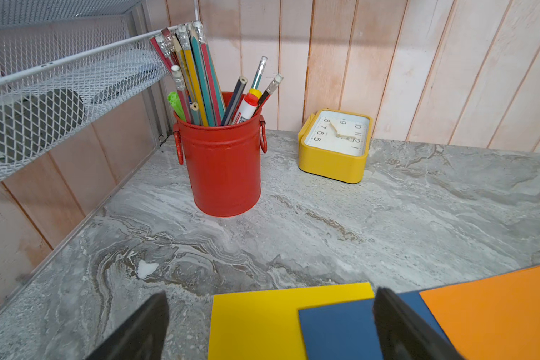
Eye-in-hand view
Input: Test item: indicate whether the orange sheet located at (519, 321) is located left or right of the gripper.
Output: My answer: right.
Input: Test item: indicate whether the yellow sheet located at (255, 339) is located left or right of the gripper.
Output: My answer: left.
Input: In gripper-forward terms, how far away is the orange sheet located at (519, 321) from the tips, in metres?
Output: The orange sheet located at (519, 321): 0.063 metres.
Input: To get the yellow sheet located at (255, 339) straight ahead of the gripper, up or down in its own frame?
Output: Shift down.
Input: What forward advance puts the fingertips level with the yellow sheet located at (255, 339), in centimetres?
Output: 4.9 centimetres from the fingertips.
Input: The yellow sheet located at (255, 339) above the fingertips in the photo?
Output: No.
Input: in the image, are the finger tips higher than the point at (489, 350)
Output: Yes.
